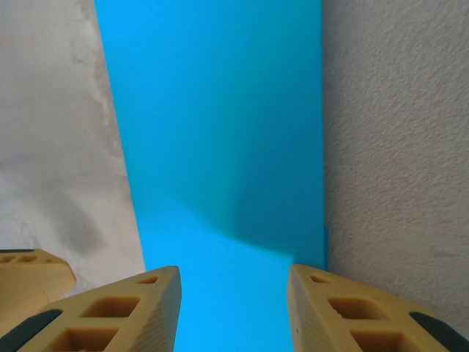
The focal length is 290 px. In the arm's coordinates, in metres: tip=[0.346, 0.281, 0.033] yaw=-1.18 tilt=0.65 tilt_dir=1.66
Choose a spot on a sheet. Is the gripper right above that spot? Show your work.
Sheet: pixel (220, 125)
Where the gripper would land: (261, 256)
Error right in the picture ≈ -0.017 m
Error up in the picture ≈ 0.047 m
Picture right, in the arm's axes = (cos(yaw), sin(yaw)) = (cos(-1.18), sin(-1.18)) = (0.381, -0.925)
Picture up, in the arm's axes = (-sin(yaw), cos(yaw)) = (0.925, 0.381)
Move = error right * picture right + error up * picture up = -0.017 * (0.381, -0.925) + 0.047 * (0.925, 0.381) = (0.037, 0.034) m
Target = tip + move = (0.346, 0.281) + (0.037, 0.034) = (0.383, 0.315) m
Length of the move = sqrt(0.037^2 + 0.034^2) = 0.050 m
Lined up (within 0.02 m)? 0.050 >= 0.02, so no
